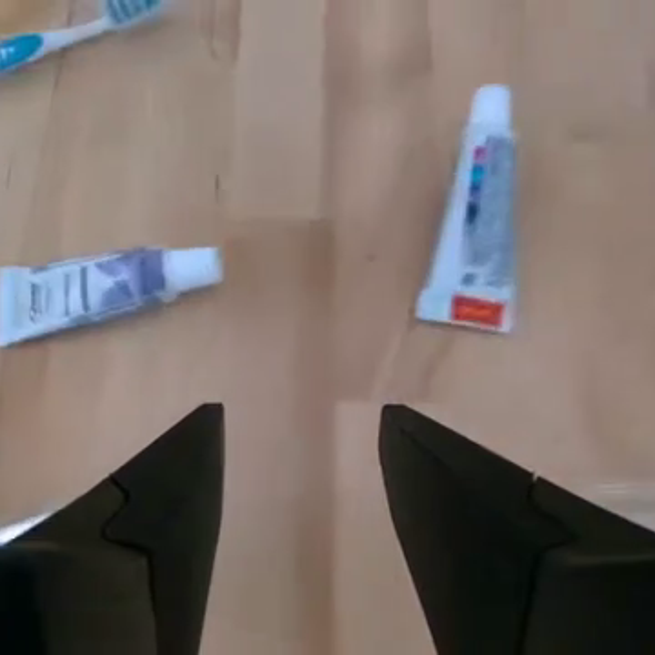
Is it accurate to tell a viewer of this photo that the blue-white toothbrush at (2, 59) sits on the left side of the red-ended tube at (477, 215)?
yes

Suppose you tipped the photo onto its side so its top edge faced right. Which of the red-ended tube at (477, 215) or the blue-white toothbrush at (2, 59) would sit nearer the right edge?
the blue-white toothbrush

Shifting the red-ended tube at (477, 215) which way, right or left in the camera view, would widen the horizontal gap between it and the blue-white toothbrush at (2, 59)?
right

